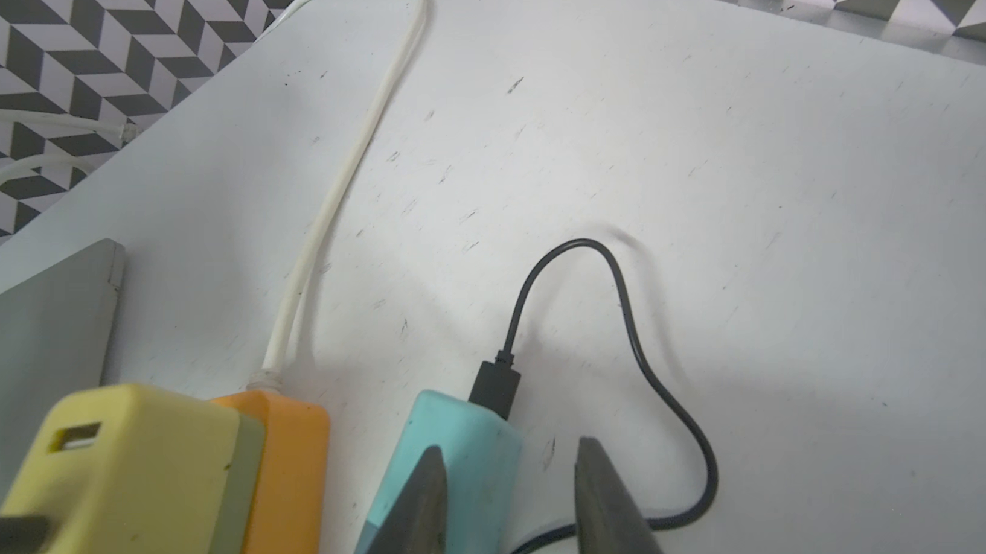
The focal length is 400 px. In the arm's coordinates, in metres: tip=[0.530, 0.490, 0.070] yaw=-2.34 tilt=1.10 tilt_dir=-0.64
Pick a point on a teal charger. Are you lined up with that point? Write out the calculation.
Teal charger: at (481, 443)
Where the gripper would land if it went straight down: (527, 486)
Error right in the picture ≈ -0.006 m
Error up in the picture ≈ 0.006 m
Picture right, in the arm's axes = (cos(yaw), sin(yaw)) = (cos(-2.34), sin(-2.34)) = (-0.696, -0.718)
Picture up, in the arm's axes = (-sin(yaw), cos(yaw)) = (0.718, -0.696)
Move = error right * picture right + error up * picture up = -0.006 * (-0.696, -0.718) + 0.006 * (0.718, -0.696) = (0.008, 0.000) m
New position = tip + move = (0.530, 0.490) + (0.008, 0.000) = (0.538, 0.490) m
Length of the move = sqrt(0.008^2 + 0.000^2) = 0.008 m
Lined up (within 0.02 m)? 0.008 < 0.02, so yes
